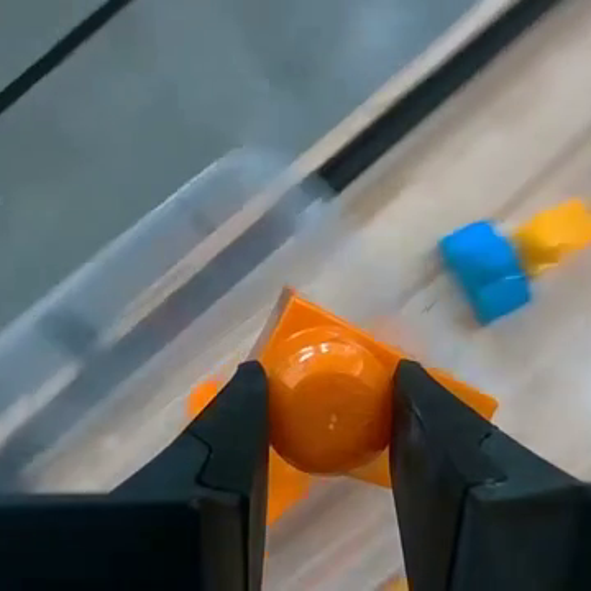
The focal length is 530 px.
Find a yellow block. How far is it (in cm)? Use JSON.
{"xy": [567, 227], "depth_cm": 32.3}
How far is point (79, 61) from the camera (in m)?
1.699
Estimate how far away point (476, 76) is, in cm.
39.8
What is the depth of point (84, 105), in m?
1.650
